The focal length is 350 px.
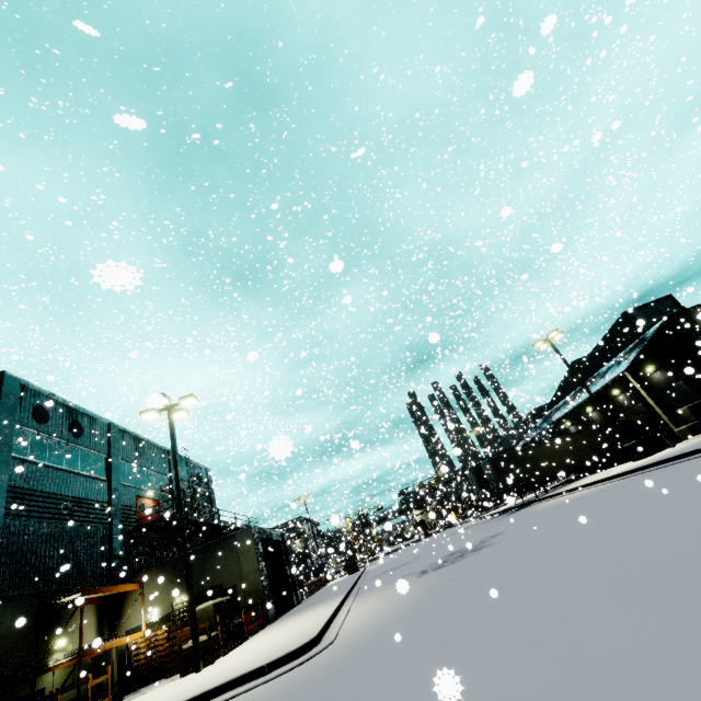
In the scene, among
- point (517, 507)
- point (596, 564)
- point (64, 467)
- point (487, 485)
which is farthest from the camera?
point (487, 485)

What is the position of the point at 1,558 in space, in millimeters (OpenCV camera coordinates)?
(-14518, 8638, 14586)

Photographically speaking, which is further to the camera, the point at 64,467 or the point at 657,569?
the point at 64,467

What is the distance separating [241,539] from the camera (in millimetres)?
20312

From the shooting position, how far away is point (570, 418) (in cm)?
4250

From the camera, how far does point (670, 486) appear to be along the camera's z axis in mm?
9891

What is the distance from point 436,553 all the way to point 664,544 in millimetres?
18953

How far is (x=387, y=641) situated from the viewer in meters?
6.55

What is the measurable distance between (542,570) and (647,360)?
32.0 metres

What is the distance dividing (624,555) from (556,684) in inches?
148

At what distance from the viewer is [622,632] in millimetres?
3299

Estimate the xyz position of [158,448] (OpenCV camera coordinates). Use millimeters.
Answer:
(-16522, 8426, 30125)

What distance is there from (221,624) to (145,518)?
49.3ft

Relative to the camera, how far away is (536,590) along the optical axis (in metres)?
5.72

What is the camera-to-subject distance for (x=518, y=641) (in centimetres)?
409

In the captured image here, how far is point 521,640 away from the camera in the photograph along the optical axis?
4086mm

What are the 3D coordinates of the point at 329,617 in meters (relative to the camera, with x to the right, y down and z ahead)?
(-0.67, 8.35, 10.98)

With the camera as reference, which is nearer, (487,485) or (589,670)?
(589,670)

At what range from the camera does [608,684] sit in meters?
2.65

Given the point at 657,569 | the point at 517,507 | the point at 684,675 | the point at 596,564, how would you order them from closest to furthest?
1. the point at 684,675
2. the point at 657,569
3. the point at 596,564
4. the point at 517,507

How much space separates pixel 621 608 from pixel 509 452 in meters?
30.0

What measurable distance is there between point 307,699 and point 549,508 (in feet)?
59.9

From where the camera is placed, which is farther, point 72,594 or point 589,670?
point 72,594
